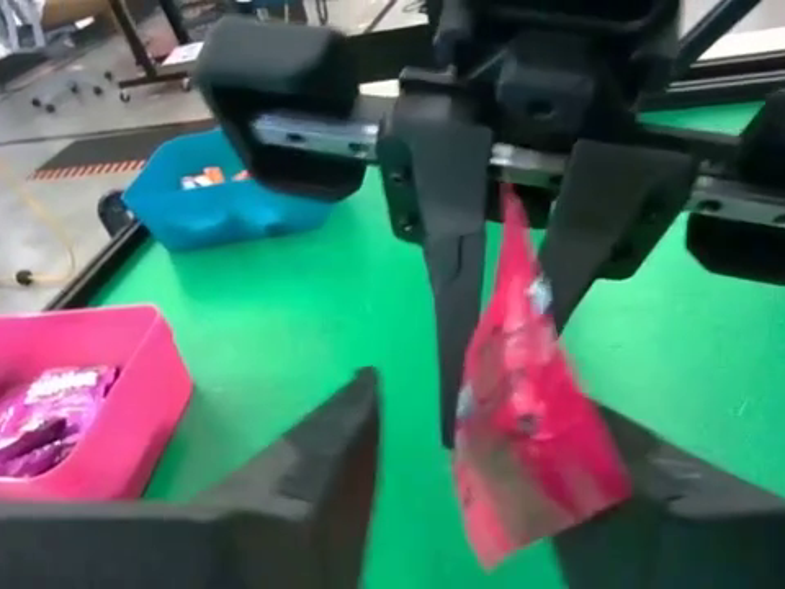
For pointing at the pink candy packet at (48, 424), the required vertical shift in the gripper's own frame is down.
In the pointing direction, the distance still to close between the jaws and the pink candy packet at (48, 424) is 18.0 centimetres.
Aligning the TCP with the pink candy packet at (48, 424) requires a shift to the left.
